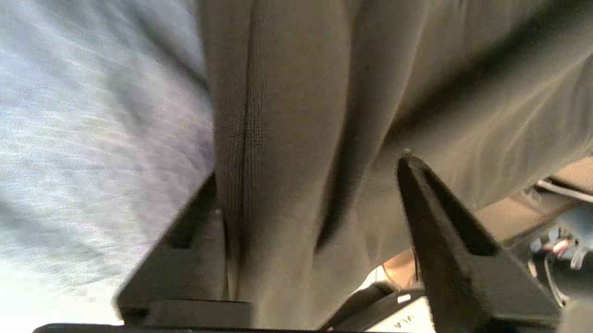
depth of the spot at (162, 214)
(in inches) 7.2
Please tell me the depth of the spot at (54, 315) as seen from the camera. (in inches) 7.4
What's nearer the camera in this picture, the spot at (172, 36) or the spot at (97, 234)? spot at (172, 36)
